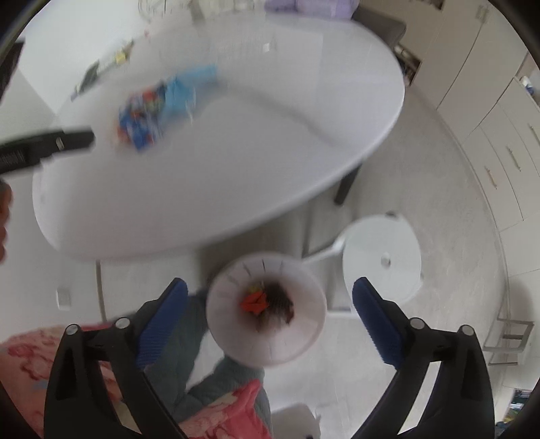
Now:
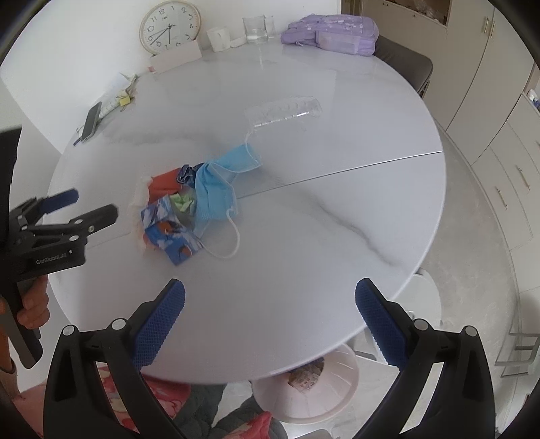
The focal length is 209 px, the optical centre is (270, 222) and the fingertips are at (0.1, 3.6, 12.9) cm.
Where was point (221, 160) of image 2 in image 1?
[189, 74]
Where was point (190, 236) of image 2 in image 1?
[154, 125]
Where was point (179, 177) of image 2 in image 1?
[153, 89]
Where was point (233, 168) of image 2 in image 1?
[197, 78]
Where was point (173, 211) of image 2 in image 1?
[144, 106]
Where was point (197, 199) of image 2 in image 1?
[165, 101]
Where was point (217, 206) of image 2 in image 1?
[180, 103]
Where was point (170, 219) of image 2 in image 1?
[140, 111]
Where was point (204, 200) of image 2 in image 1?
[171, 100]
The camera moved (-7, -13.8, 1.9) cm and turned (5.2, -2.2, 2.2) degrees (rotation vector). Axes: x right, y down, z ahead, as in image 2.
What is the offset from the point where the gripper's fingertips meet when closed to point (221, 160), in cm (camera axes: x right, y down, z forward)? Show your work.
Match in image 1: (189, 74)
Lens distortion: too large to triangulate
Depth ≈ 28.7 cm
Right of the camera ≈ -7.1 cm
Down from the camera ≈ -9.0 cm
Offset = (right, down, depth) − fingertips = (-7.1, -9.0, 28.7) − (0.1, 3.6, 12.9) = (-7.2, -12.6, 15.8) cm
Between the fingers? no
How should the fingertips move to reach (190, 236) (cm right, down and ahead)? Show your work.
Match in image 1: (154, 125)
Lens distortion: too large to triangulate
Depth ≈ 26.9 cm
Right of the camera ≈ -10.9 cm
Down from the camera ≈ 1.8 cm
Offset = (right, down, depth) − fingertips = (-10.9, 1.8, 26.9) − (0.1, 3.6, 12.9) = (-11.0, -1.8, 14.0) cm
Between the fingers? no
